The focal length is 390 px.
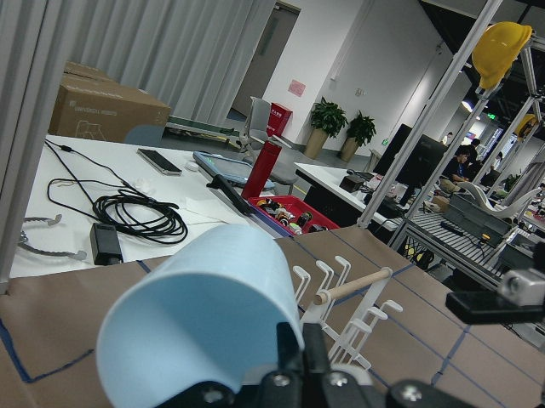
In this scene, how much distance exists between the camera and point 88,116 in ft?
8.90

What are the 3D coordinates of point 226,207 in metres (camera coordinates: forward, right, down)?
(1.257, -0.154, 0.007)

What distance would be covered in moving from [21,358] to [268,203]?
0.97m

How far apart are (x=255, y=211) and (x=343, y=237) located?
0.966 ft

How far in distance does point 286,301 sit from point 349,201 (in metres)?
1.92

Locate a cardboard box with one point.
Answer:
[107, 110]

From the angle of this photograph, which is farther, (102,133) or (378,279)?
(102,133)

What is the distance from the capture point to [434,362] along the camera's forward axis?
0.82m

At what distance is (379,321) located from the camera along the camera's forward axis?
2.881ft

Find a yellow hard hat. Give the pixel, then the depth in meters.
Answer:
(502, 38), 1.554 meters

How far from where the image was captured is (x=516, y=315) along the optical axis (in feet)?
0.58

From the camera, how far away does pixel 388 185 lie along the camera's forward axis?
1.36 metres

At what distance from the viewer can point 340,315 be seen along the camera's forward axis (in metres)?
0.82

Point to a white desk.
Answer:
(94, 174)

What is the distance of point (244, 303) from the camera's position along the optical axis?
200 mm

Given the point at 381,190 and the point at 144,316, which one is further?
the point at 381,190

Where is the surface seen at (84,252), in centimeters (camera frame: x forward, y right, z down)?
(73.9, -35.5, 8.7)

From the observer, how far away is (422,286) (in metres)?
1.20

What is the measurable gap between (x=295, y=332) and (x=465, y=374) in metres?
0.86

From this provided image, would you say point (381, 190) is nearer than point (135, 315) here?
No
